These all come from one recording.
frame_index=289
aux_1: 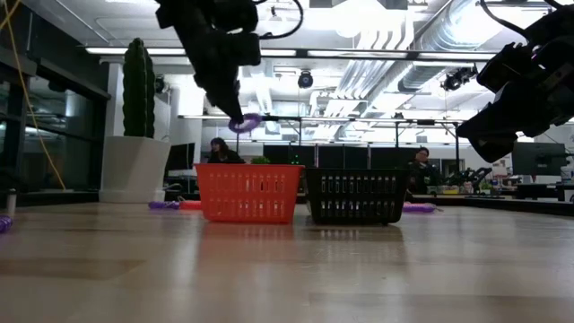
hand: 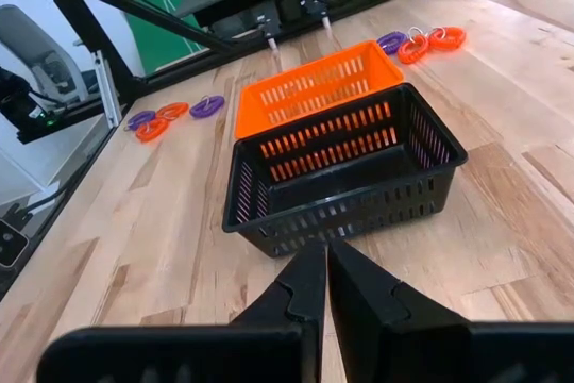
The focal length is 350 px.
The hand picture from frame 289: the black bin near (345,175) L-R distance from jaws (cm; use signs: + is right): 3.3
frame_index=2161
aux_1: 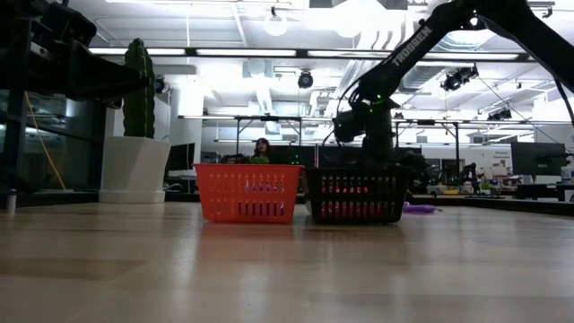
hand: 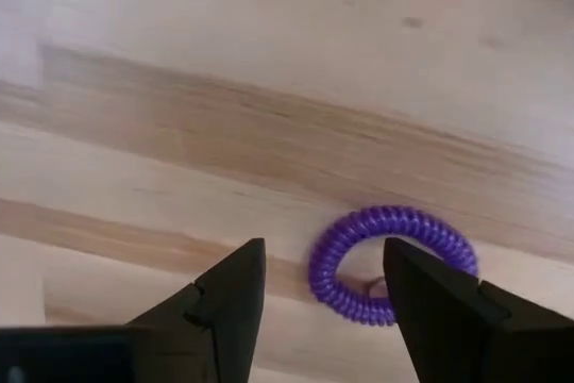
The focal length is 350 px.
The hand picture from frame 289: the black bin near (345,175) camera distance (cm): 30.1
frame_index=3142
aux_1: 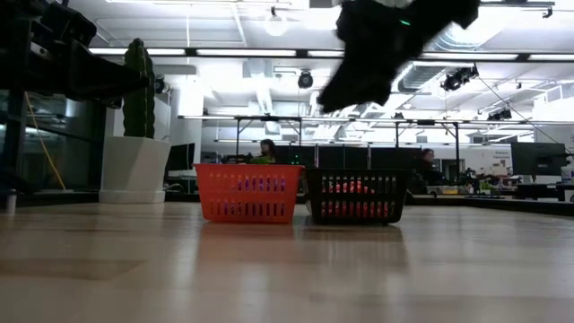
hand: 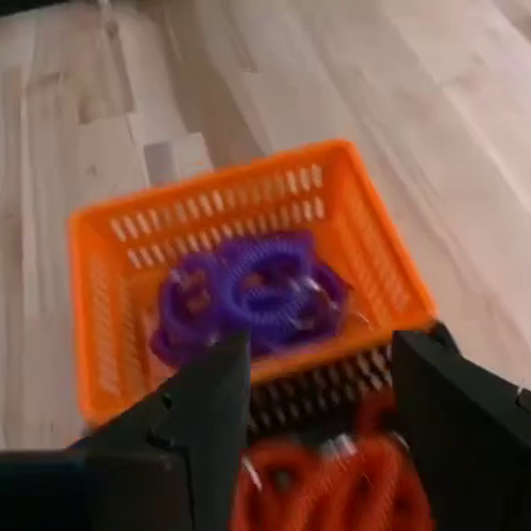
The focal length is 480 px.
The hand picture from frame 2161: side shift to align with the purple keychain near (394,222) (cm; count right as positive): 2.2
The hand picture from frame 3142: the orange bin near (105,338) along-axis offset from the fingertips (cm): 10.9
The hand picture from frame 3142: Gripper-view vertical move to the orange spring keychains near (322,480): down
